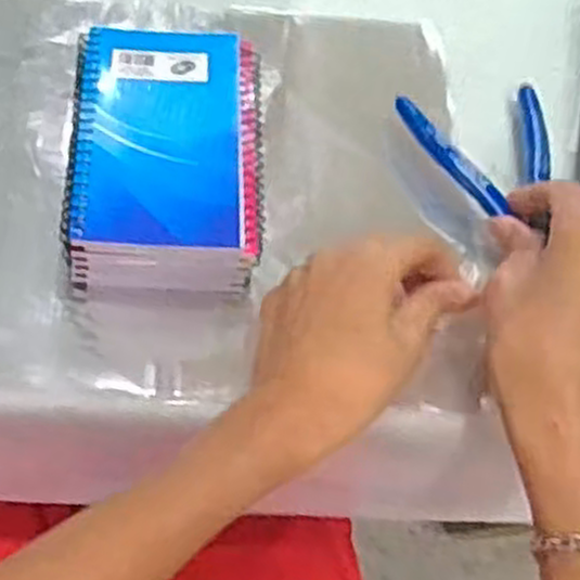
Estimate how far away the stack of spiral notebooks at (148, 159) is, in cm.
46.4
